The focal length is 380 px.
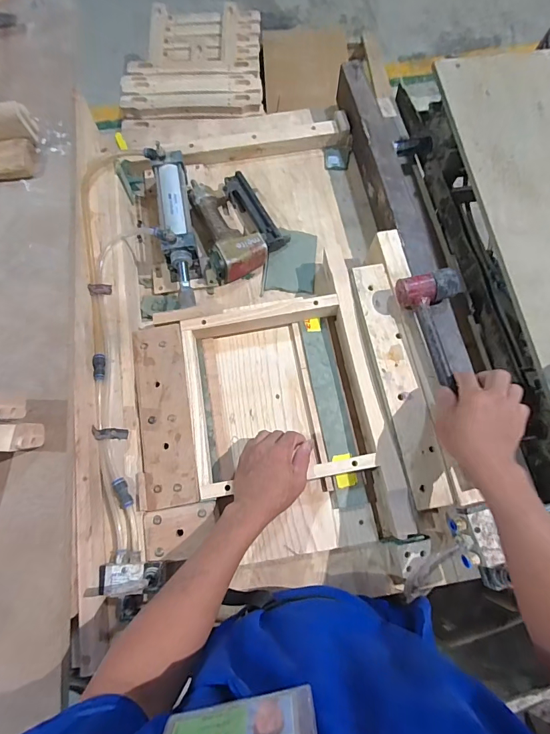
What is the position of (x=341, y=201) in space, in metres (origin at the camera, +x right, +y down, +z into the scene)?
(0.137, -0.344, 0.806)

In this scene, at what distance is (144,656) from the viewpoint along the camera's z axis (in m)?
0.354

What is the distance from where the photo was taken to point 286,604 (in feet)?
1.492

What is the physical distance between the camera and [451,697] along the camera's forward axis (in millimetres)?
269

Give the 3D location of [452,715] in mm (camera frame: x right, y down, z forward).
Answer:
(115, 227, 248)

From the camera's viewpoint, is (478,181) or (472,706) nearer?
(472,706)

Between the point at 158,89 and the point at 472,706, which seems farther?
the point at 158,89

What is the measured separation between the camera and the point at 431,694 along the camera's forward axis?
0.272 meters

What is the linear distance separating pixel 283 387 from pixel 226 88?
126.9 centimetres

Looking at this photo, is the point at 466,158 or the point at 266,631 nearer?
the point at 266,631

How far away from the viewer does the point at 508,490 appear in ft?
1.398

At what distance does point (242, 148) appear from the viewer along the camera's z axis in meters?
0.809

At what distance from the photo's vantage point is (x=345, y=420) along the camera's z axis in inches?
24.96

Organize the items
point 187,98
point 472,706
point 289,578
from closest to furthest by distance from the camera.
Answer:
point 472,706 → point 289,578 → point 187,98

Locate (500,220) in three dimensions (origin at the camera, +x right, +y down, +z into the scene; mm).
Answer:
(367, -237, 637)

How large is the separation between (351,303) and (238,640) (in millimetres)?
493

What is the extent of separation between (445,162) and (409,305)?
0.371 m

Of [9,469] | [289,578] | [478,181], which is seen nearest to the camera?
[9,469]

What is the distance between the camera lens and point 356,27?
2.161m

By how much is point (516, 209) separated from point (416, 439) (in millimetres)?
417

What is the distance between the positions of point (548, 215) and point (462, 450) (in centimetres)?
43.8

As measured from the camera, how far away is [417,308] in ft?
1.995

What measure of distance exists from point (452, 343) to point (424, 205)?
0.355 meters
